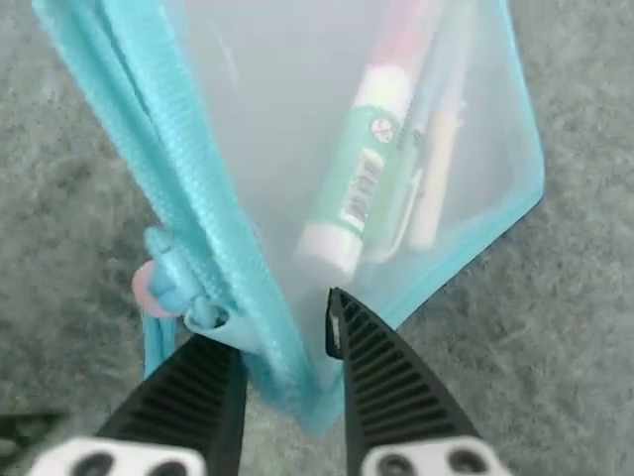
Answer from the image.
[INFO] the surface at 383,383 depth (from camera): 10 cm
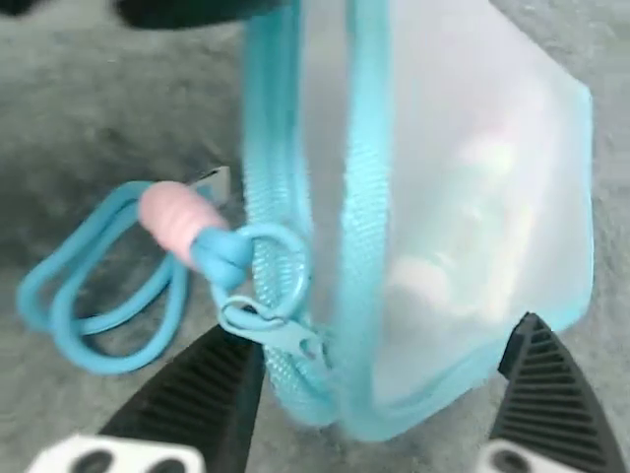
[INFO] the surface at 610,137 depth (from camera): 28 cm
